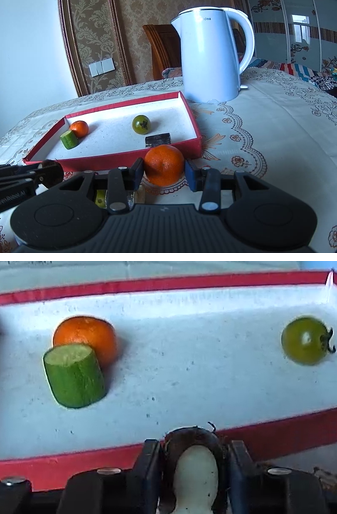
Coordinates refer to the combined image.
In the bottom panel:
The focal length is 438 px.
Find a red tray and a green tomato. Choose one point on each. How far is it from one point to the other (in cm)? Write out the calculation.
Red tray: at (58, 467), depth ~ 18.0 cm
Green tomato: at (305, 340), depth ~ 29.8 cm
Difference across the image ~ 14.9 cm
Depth difference = 29.8 - 18.0 = 11.8 cm
Total distance = sqrt(difference across the image**2 + depth difference**2) = sqrt(14.9**2 + 11.8**2) = 19.0 cm
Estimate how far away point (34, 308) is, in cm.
33.6
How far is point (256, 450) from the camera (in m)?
0.217
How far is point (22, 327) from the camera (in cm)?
33.7
